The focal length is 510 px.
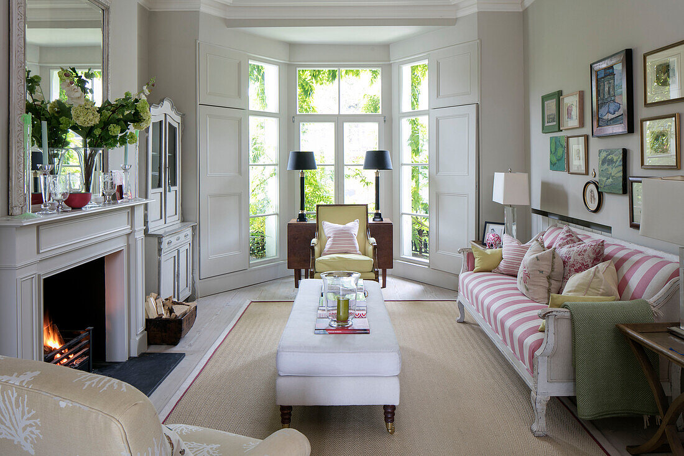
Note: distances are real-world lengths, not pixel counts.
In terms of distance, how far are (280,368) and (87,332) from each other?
4.34 feet

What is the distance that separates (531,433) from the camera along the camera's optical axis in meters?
2.61

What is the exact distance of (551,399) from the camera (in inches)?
120

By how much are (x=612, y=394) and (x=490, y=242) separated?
2501mm

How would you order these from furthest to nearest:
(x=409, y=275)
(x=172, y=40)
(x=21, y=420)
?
(x=409, y=275) → (x=172, y=40) → (x=21, y=420)

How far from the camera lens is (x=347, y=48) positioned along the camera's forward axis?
6.47 m

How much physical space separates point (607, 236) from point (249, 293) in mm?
3658

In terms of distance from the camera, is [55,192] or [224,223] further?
[224,223]

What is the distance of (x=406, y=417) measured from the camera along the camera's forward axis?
2.78 metres

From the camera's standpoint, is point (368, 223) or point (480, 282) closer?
point (480, 282)

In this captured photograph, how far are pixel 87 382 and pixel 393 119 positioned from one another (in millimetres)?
5981

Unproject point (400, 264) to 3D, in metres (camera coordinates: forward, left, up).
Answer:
(6.58, -0.75, -0.47)

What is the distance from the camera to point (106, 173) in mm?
3258

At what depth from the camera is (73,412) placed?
2.97 ft

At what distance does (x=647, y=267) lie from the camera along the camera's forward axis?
2.80 m

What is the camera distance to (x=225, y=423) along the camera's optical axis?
269 centimetres

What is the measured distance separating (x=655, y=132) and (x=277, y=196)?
441 cm

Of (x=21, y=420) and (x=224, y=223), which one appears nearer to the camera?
(x=21, y=420)

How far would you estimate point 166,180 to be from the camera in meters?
4.93

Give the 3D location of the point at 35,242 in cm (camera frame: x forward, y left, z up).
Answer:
(243, 146, -7)

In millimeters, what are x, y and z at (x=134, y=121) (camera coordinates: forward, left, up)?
(3115, 1267, 648)

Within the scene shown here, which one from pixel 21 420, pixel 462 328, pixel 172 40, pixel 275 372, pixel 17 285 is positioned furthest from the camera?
pixel 172 40

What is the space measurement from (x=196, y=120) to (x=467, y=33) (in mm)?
3031
